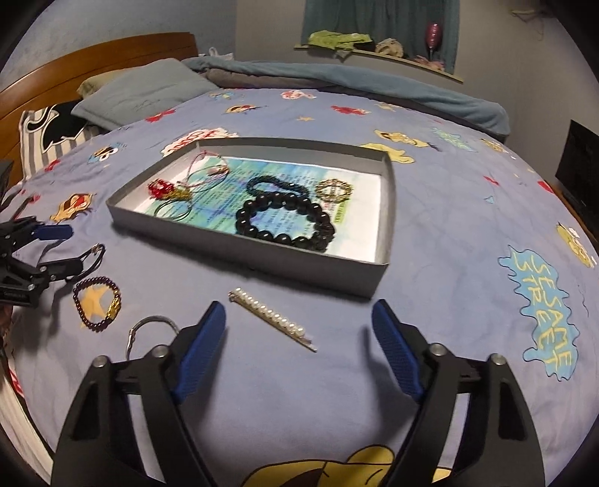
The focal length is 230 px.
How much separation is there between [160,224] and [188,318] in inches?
3.32

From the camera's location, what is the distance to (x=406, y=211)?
0.219 m

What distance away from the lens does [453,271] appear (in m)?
0.159

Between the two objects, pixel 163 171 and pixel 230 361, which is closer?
pixel 230 361

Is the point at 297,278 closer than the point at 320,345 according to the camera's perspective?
No

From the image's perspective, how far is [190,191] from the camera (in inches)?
10.18

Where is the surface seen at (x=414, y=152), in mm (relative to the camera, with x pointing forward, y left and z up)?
(367, -222, 175)

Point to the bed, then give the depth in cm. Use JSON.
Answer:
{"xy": [337, 374], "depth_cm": 10.9}

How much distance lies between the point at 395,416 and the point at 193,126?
0.651 meters

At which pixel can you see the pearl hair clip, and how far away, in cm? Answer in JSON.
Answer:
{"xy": [271, 320], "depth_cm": 13.3}

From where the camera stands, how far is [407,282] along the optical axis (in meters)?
0.154

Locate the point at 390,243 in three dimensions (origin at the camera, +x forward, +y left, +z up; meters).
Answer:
(0.137, -0.059, 0.002)

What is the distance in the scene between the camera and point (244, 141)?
302 millimetres

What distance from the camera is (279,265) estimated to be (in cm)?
14.9

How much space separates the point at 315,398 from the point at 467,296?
0.136 meters

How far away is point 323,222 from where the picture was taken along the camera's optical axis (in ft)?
0.636

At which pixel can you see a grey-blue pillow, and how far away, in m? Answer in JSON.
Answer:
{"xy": [142, 89], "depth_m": 0.649}

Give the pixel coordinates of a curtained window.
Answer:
[381,22]

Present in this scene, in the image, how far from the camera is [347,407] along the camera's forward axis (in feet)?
0.311

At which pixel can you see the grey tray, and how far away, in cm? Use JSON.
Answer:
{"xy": [243, 251], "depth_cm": 15.2}

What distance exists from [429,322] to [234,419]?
0.132 meters

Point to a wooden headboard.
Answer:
(93,63)
